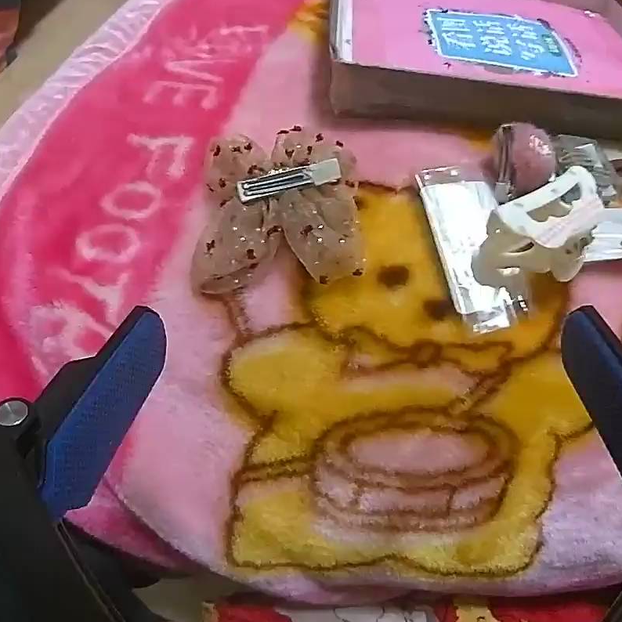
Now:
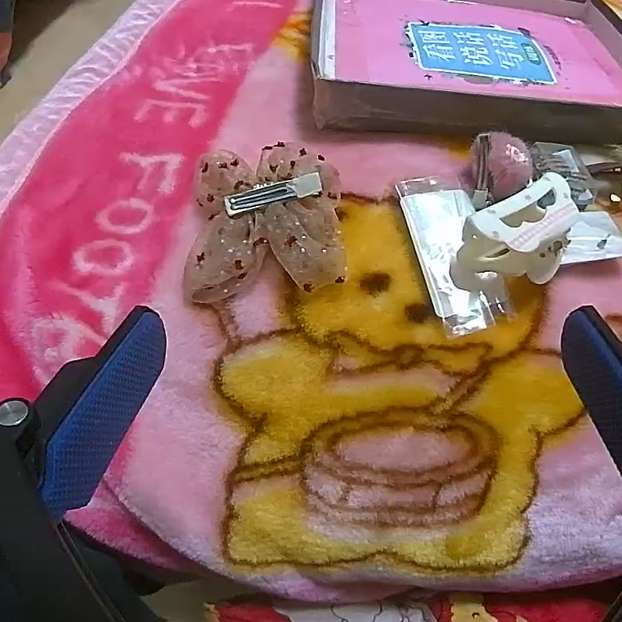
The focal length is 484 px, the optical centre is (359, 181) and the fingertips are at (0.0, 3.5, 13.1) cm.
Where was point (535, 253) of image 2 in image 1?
[561, 249]
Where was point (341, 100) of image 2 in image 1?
[360, 85]
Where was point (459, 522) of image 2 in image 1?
[472, 527]
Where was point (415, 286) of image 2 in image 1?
[434, 281]
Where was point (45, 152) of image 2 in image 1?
[49, 133]
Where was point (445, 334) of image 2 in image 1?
[465, 332]
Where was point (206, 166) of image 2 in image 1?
[218, 150]
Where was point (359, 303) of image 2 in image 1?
[377, 297]
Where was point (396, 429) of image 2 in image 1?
[412, 430]
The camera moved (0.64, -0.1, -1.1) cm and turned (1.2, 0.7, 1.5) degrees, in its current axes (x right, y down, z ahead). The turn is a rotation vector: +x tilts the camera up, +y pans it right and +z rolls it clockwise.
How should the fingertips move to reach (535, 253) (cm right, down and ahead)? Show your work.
Same point in image 1: (561, 249)
Lens distortion: too large to triangulate
Depth by eye ≈ 21.5 cm
Right of the camera ≈ 8.3 cm
Down from the camera ≈ 3.4 cm
From the fingertips = (right, down, depth) - fingertips = (8.3, 3.4, 21.5) - (0.0, 3.5, 13.1) = (8.3, -0.1, 8.4) cm
Would closing now pinch that exact spot? no
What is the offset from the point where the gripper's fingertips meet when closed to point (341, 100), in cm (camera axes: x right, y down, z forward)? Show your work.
Same point in image 1: (360, 85)
Lens distortion: too large to triangulate
Depth by eye ≈ 30.2 cm
Right of the camera = (x - centre x) * depth / focal length = (341 - 359) * 30.2 / 484 = -1.1 cm
Down from the camera = (y - centre y) * depth / focal length = (100 - 181) * 30.2 / 484 = -5.1 cm
From the fingertips = (right, down, depth) - fingertips = (-1.1, -5.1, 30.2) - (0.0, 3.5, 13.1) = (-1.1, -8.6, 17.1) cm
Would closing now pinch that exact spot? no
